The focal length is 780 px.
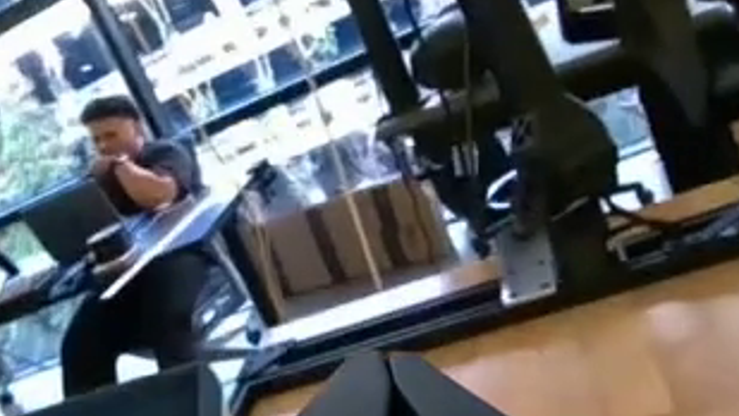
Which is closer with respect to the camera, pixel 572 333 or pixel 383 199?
pixel 572 333

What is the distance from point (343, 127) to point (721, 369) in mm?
2858

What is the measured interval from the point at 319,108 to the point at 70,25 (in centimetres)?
109.4

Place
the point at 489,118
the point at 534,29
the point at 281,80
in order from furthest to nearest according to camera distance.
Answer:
the point at 281,80
the point at 489,118
the point at 534,29

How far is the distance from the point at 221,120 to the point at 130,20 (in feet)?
1.821

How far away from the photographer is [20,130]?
3265 millimetres

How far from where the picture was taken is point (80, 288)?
2.212 meters

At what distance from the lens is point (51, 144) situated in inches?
129.19

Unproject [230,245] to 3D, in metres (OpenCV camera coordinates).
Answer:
(-0.518, 0.139, 2.824)

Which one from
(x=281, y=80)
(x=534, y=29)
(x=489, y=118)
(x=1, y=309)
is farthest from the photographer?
(x=281, y=80)

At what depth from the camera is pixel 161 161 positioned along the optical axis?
289.8cm

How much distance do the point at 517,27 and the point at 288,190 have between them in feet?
9.346

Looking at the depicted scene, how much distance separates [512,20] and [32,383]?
3.716m

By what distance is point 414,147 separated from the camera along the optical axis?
1.218 metres

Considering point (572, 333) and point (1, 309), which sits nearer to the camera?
point (572, 333)

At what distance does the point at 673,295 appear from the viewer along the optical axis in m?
0.694

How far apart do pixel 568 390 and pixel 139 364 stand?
8.898 ft

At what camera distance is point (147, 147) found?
288.5 cm

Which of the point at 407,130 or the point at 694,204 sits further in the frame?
the point at 407,130

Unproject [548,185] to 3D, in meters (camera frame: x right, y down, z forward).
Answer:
(0.155, -0.019, 0.700)

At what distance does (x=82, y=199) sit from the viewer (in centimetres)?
253.1

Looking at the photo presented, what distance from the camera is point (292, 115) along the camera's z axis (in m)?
3.344

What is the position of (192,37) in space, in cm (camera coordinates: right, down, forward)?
(-74.3, -70.7, 320.6)
